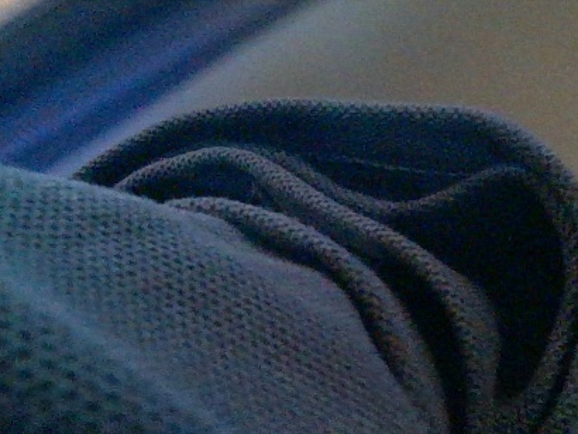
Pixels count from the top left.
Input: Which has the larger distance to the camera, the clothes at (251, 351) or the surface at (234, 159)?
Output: surface at (234, 159)
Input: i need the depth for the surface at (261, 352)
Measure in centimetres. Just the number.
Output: 6.1
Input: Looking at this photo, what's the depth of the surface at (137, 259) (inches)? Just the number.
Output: 2.5
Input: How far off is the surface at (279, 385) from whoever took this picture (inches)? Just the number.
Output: 2.3
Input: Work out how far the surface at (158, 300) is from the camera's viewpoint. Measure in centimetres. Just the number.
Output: 6.2
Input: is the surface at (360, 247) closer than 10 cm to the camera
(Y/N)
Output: Y
